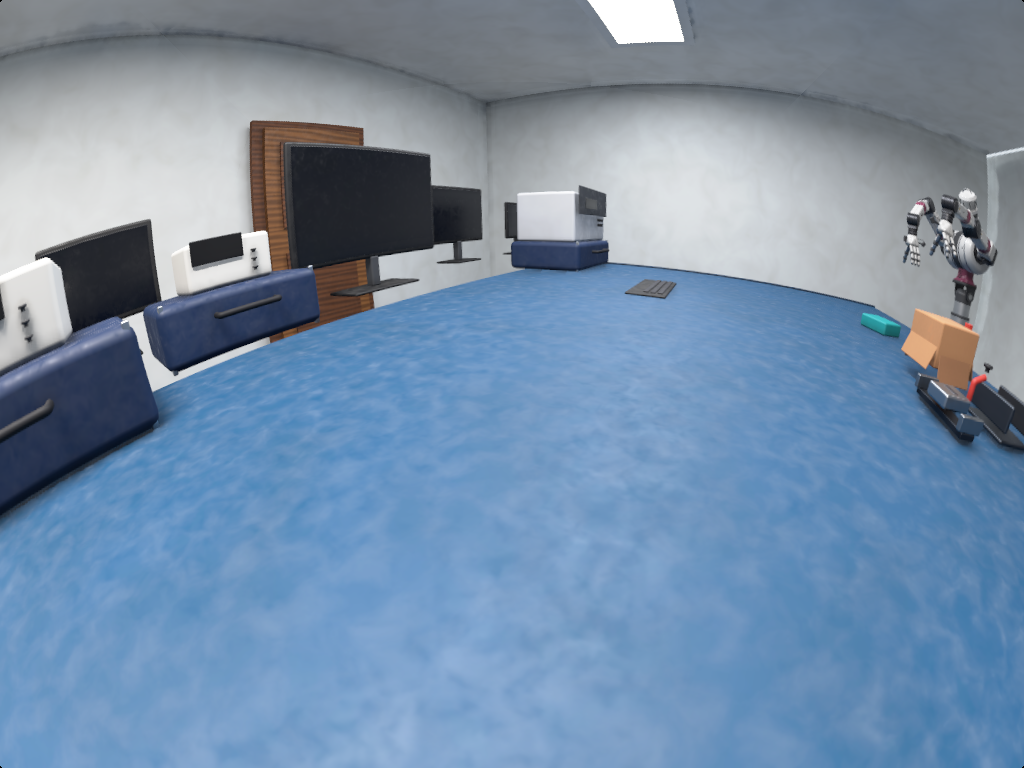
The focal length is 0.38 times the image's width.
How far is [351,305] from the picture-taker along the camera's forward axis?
3467 millimetres

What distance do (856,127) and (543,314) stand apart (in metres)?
5.129

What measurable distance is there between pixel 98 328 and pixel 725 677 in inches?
45.30

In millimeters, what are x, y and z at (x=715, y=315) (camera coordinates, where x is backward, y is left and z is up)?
(-1241, -734, 247)

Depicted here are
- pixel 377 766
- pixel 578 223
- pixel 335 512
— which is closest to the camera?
pixel 377 766

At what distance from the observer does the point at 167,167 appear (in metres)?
1.692

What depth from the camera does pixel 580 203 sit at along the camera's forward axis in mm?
2122

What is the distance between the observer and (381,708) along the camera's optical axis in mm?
192

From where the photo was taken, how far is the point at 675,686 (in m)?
0.201

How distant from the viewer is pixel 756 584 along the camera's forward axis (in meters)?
0.273

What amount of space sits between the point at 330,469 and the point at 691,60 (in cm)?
475.9

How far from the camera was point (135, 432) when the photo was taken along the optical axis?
1.611ft

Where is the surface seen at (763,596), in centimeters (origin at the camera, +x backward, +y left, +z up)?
(-25.8, -22.7, -19.2)

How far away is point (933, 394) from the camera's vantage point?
1.613 feet

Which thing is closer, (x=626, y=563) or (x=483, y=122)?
(x=626, y=563)

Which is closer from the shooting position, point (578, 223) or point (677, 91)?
point (578, 223)

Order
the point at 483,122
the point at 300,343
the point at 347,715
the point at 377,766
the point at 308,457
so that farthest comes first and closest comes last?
1. the point at 483,122
2. the point at 300,343
3. the point at 308,457
4. the point at 347,715
5. the point at 377,766

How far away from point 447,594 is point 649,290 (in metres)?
1.554

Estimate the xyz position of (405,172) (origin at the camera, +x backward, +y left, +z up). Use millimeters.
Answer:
(-1601, 509, 1011)

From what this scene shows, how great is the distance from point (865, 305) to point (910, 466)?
2451mm

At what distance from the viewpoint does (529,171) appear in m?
4.931

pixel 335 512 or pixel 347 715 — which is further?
pixel 335 512

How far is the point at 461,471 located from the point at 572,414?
21.3 cm
